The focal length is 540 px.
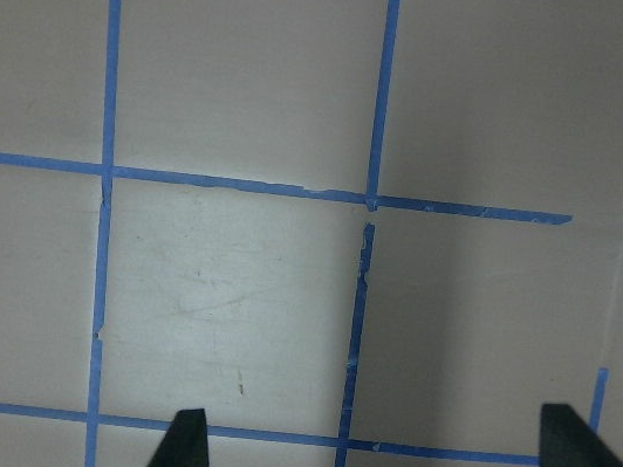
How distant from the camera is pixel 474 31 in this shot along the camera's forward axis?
1.548 feet

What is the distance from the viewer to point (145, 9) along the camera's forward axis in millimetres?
474

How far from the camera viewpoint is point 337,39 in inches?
18.70

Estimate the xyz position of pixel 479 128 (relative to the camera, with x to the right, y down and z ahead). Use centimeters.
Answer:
(15.2, -9.5, 48.5)

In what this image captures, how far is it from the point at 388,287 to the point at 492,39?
242mm

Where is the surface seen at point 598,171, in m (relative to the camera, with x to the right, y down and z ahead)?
(0.263, -0.057, 0.489)

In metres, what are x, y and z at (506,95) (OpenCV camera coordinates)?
(0.175, -0.124, 0.480)

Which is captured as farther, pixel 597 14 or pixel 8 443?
pixel 8 443

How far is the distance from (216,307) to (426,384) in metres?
0.215

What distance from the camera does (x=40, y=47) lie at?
0.481m

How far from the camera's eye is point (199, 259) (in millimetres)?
508

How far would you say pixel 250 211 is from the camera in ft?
1.640

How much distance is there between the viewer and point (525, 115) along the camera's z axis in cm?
48.2

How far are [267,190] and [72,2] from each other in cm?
23.4

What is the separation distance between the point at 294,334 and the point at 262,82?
0.234 m

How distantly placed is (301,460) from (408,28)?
41.9 cm

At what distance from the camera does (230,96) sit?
484 millimetres

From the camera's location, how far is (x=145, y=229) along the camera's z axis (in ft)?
1.654

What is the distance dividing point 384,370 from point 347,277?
3.85 inches

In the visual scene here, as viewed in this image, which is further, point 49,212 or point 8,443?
point 8,443
